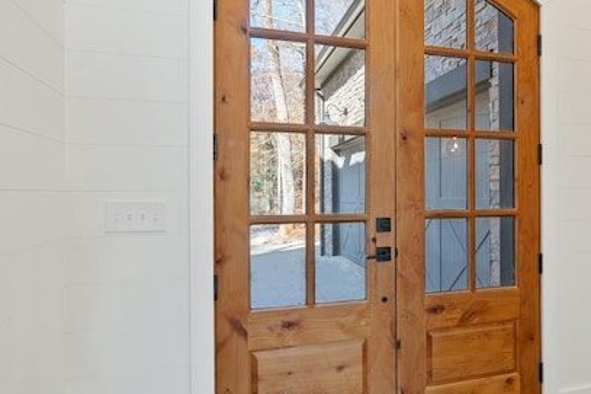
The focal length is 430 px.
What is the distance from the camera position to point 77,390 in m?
1.87

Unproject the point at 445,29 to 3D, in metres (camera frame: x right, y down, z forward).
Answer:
(0.79, -0.88, 2.16)

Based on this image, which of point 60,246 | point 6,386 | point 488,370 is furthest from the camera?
point 488,370

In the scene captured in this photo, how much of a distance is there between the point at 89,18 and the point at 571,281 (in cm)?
269

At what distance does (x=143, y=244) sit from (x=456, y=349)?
1.60 metres

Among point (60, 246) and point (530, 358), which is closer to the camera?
point (60, 246)

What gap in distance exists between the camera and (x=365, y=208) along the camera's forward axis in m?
2.08

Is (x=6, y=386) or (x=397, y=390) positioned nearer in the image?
(x=6, y=386)

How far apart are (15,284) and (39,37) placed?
843mm

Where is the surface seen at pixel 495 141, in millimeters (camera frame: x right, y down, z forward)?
(1097, -301, 2200)

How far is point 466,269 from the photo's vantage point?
216 centimetres

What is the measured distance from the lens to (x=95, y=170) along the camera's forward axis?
1885 millimetres

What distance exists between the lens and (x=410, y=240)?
2.09m

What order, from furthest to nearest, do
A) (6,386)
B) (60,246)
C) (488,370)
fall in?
(488,370) → (60,246) → (6,386)

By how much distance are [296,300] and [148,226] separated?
0.72m

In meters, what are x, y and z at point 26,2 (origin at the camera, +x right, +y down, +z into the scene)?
(-0.85, -0.63, 1.55)

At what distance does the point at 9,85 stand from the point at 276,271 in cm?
117

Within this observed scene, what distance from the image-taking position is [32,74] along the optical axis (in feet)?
5.24

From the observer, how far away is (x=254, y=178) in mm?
2017

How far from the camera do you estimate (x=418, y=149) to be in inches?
82.9

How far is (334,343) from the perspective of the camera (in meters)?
2.04

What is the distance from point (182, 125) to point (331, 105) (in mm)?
680

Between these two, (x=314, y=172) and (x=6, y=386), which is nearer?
(x=6, y=386)
